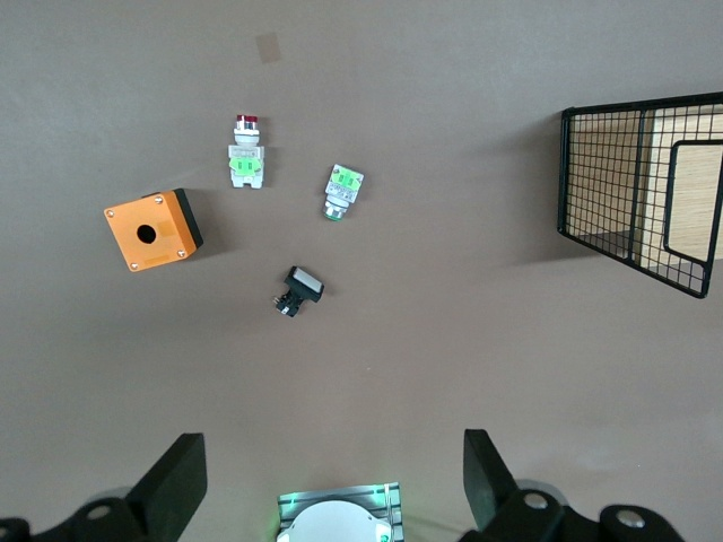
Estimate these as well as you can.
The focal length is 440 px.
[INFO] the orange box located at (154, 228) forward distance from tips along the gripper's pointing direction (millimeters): 339
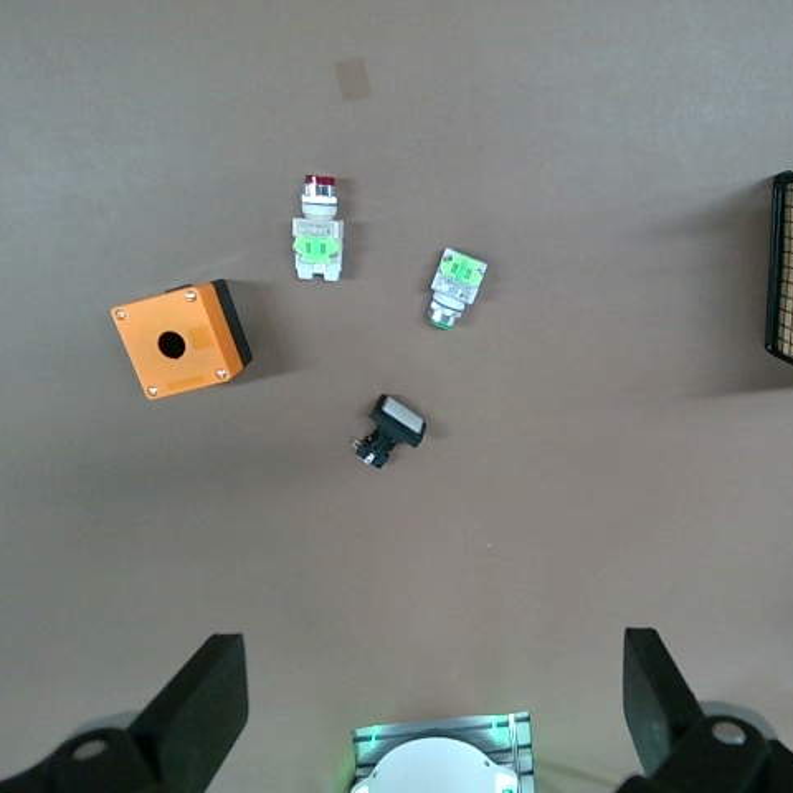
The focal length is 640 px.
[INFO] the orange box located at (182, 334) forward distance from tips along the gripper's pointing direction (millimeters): 344
